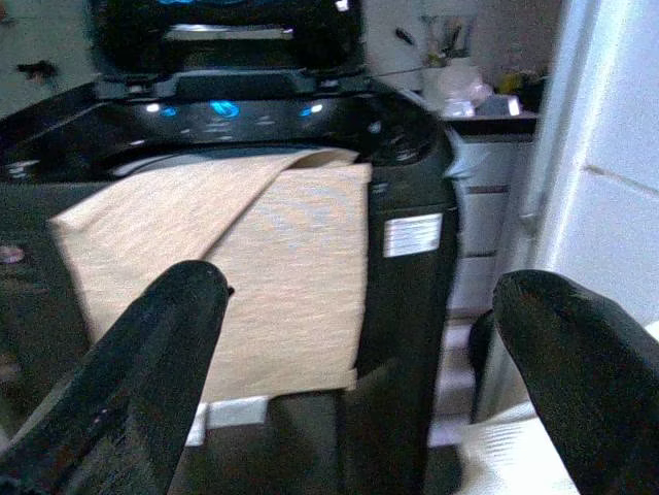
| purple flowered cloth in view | No. |
